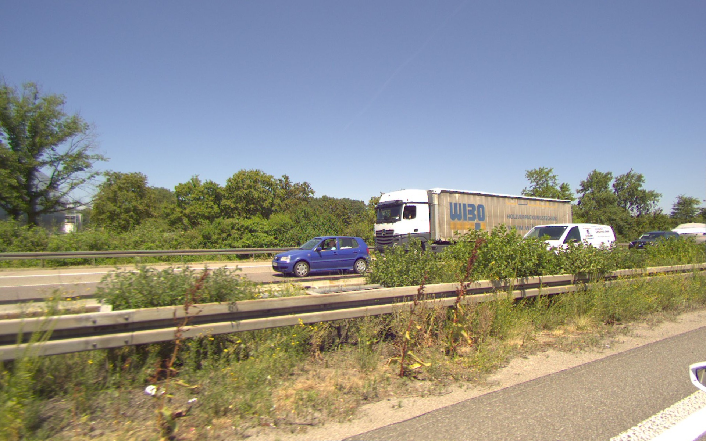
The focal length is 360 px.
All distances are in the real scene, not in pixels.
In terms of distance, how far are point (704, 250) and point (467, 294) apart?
34.4 feet

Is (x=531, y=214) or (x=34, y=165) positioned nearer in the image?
(x=531, y=214)

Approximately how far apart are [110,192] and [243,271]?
44.8 meters

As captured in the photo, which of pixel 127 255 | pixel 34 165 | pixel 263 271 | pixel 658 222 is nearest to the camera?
pixel 127 255

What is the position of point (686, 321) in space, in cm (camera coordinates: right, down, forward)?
(533, 152, 583)

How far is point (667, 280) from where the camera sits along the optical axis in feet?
22.5

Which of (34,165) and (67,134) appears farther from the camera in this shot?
(67,134)

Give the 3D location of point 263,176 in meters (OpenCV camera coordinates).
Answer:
(-14.99, -7.20, 58.61)

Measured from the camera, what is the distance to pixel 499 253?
17.9 feet

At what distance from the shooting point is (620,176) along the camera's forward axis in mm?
55592

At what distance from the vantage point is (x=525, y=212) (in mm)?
24811

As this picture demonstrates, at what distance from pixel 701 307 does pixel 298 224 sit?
22680 millimetres

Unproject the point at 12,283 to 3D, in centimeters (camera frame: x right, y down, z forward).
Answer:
(-559, 95, 590)

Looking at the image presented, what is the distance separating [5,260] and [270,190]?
2180 inches

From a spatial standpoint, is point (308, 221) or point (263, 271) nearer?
point (263, 271)

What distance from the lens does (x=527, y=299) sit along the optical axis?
19.0ft

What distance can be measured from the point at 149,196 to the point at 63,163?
24.6m

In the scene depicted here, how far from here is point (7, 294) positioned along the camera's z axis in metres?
5.87

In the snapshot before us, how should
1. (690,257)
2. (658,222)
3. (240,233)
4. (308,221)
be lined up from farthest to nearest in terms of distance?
(658,222) → (308,221) → (240,233) → (690,257)

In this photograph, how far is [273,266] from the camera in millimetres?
15651

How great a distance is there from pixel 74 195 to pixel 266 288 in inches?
1437

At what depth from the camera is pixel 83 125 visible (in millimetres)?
32095

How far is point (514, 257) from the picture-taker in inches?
231
